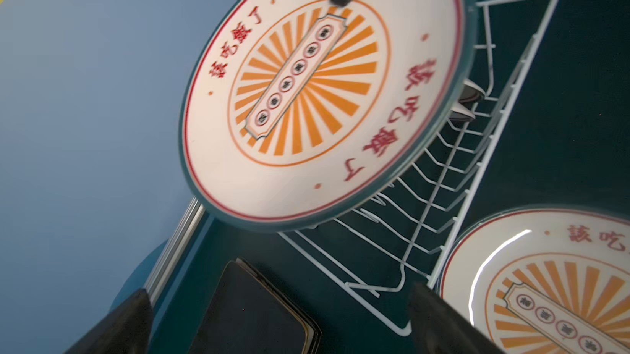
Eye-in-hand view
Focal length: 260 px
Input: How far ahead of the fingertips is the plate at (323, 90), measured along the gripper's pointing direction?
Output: 4.0 in
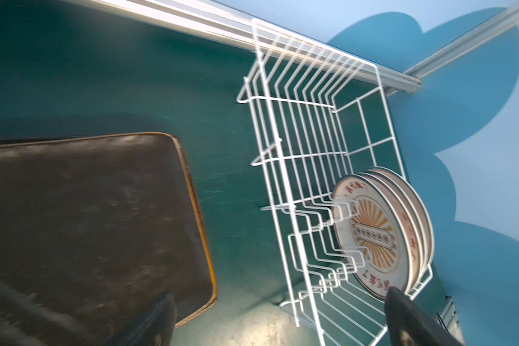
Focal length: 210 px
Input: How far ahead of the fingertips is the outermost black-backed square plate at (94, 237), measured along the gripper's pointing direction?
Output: 3.9 in
